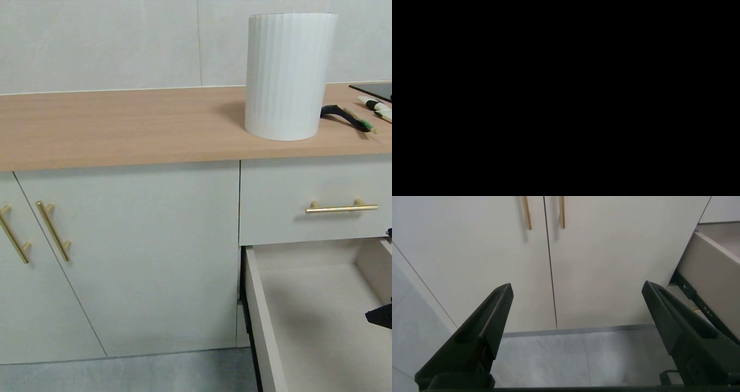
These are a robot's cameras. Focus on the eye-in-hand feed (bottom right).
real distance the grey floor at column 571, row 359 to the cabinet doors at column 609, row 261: 45.0 cm
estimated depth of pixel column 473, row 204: 38.7 cm
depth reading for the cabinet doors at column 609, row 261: 52.2 cm
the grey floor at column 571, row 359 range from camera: 75.1 cm
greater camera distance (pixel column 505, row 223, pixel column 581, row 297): Pixel column 581, row 297
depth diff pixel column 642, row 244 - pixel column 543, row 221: 6.5 cm
